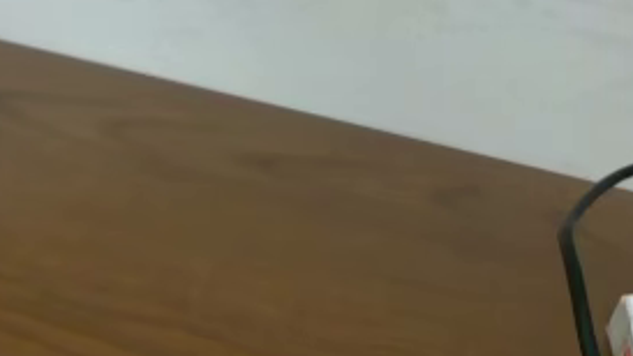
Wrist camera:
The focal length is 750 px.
larger camera distance the surface at (35, 329) or the surface at (204, 239) = The surface at (204, 239)
the surface at (352, 5) distance to camera = 59.3 centimeters
the surface at (202, 84) vs the surface at (407, 303) nearer = The surface at (407, 303)
depth of the surface at (195, 232) = 44.3 centimeters
the surface at (183, 84) observed depth = 64.3 centimeters
